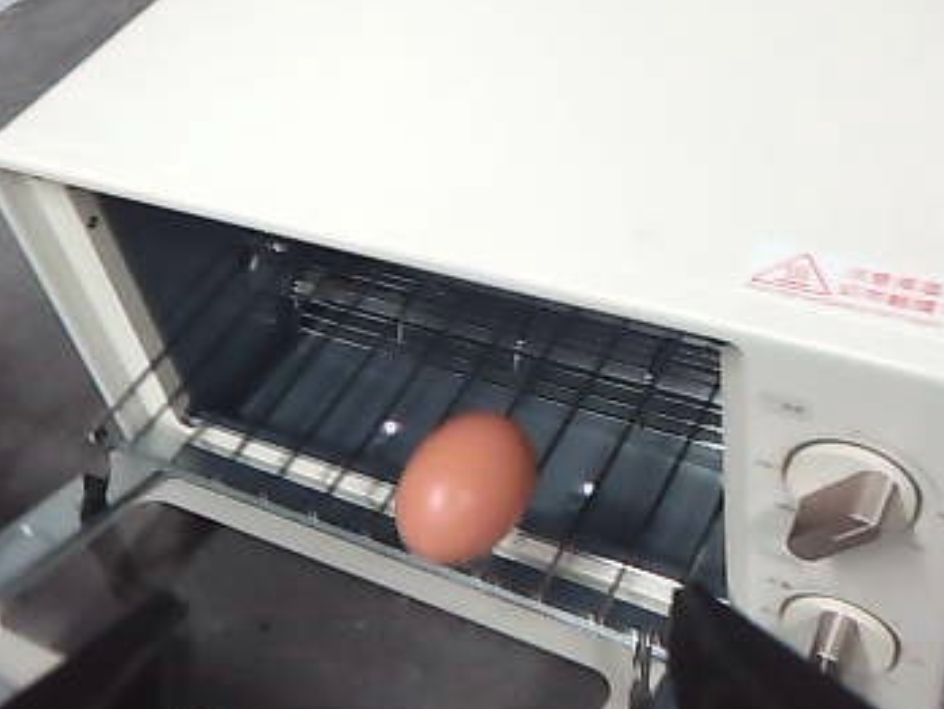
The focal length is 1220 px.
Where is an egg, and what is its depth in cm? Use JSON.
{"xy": [463, 493], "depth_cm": 41.5}
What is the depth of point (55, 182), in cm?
44.4
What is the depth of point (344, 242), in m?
0.379
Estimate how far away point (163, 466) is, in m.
0.569
